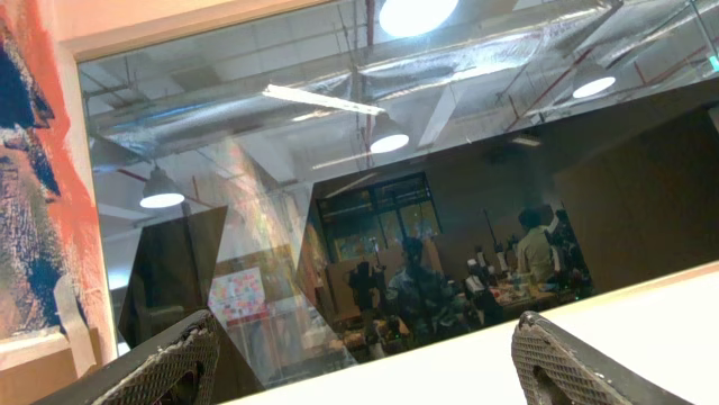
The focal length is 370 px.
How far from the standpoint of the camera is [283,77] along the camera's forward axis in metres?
0.93

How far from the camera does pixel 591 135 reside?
89.9 centimetres

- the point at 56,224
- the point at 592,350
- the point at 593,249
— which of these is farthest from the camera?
the point at 593,249

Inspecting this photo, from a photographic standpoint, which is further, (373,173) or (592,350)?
(373,173)

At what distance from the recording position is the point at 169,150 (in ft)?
2.95

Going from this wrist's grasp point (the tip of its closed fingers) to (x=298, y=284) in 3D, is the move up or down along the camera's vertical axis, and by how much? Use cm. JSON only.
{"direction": "down", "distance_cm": 15.5}

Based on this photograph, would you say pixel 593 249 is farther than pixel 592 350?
Yes

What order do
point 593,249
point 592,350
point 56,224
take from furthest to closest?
point 593,249 > point 56,224 > point 592,350

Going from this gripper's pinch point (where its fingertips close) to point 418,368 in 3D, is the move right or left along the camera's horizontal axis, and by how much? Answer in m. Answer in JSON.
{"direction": "right", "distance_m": 0.120}

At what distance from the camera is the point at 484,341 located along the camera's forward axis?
0.80m

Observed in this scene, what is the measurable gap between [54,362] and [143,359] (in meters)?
0.83

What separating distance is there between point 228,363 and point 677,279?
1051 millimetres

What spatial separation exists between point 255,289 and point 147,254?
0.896 ft

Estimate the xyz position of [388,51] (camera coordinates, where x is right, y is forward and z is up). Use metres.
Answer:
(0.067, 0.937, 0.390)

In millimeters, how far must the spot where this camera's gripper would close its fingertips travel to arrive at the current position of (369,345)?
789

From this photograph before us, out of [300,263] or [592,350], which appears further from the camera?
[300,263]

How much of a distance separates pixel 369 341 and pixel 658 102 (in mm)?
926

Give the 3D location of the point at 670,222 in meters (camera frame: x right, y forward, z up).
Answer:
(0.741, 0.868, -0.047)

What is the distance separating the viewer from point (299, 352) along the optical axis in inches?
32.46

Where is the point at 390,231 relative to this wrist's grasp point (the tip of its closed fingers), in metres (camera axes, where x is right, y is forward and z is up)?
(0.068, 0.772, -0.033)

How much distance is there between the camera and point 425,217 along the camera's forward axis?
87.3 centimetres

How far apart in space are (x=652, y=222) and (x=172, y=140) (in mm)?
1188

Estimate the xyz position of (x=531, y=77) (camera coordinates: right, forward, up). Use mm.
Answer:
(432, 923, 320)

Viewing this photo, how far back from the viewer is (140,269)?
85.5cm

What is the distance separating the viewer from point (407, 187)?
0.88m

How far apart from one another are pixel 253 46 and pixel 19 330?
0.76 metres

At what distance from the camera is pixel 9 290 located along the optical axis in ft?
2.02
